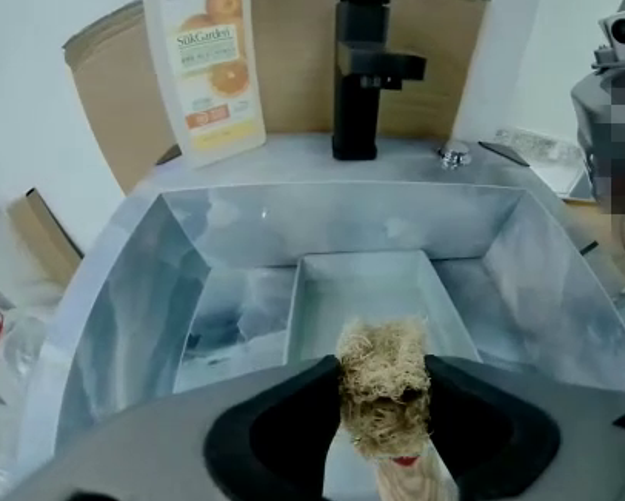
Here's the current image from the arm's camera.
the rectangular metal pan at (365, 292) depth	283 millimeters
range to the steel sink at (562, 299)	142 millimeters
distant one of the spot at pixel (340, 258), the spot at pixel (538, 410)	The spot at pixel (340, 258)
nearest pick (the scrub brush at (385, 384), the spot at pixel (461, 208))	The scrub brush at (385, 384)
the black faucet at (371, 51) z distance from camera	84 millimeters
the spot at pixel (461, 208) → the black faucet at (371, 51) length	204 millimeters
